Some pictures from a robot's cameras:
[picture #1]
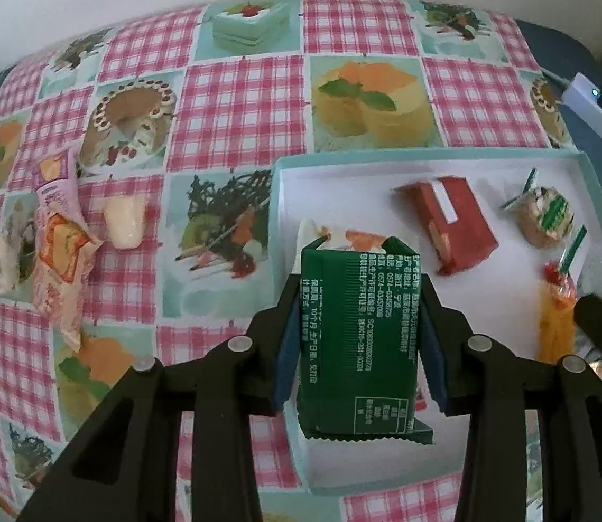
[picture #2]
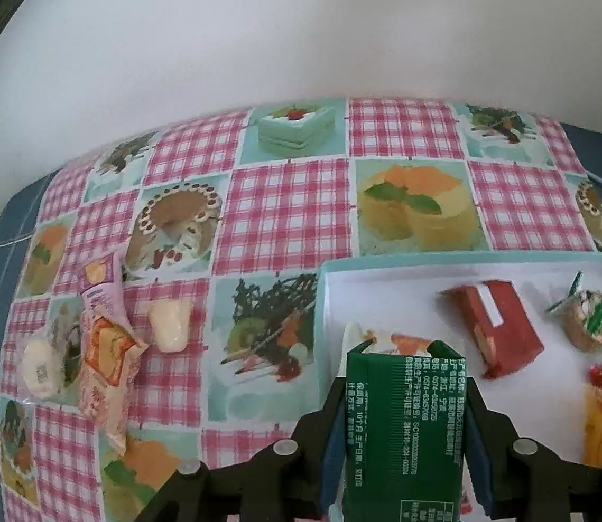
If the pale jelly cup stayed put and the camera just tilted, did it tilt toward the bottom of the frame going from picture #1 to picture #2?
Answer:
No.
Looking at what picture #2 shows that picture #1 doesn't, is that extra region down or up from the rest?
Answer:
Up.
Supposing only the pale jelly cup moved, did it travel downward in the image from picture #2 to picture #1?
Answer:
No.
